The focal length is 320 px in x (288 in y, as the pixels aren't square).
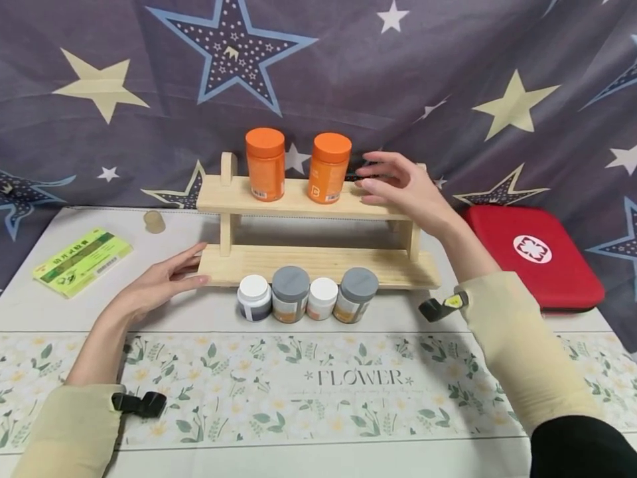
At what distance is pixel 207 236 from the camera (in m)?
0.608

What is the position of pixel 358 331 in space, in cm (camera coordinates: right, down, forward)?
(6.3, 16.2, 50.8)

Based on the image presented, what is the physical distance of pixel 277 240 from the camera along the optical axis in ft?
1.965

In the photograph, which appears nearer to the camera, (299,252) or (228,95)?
(228,95)

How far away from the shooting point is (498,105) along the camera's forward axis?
1.645ft

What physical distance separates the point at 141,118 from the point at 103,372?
403 millimetres

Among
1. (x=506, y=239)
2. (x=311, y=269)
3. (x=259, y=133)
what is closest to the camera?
(x=259, y=133)

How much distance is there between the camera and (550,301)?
503mm

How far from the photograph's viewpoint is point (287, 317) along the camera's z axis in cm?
48.9

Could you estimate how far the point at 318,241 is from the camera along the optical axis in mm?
608

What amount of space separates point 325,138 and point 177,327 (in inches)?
14.83

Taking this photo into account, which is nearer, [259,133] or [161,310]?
[259,133]

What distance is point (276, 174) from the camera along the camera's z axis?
17.87 inches

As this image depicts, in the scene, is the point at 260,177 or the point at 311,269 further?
the point at 311,269

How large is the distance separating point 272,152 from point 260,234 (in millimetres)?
224

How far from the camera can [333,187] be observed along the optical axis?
47.5 centimetres

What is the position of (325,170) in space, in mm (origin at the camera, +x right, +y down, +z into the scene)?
(10, -106, 447)

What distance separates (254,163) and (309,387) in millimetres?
352

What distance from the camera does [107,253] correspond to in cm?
53.9

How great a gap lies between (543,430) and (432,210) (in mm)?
270

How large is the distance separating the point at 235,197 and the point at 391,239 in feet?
1.023

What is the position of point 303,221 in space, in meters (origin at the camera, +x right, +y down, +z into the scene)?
(-0.031, -0.040, 0.659)

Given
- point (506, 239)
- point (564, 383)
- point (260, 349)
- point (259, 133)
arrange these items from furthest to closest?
point (506, 239) → point (260, 349) → point (259, 133) → point (564, 383)
